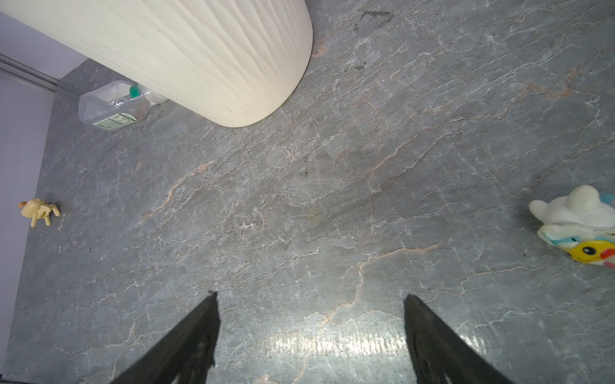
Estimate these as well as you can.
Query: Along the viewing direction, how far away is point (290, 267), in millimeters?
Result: Estimated at 257 millimeters.
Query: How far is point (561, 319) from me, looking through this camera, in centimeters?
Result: 16.7 centimeters, roughly.
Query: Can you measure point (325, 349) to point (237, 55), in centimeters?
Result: Approximately 29.6 centimeters.
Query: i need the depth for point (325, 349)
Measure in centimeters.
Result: Point (325, 349) sits about 22.6 centimeters away.
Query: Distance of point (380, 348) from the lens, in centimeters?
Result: Close to 20.8 centimeters.
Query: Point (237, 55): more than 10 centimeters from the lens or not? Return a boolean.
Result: true
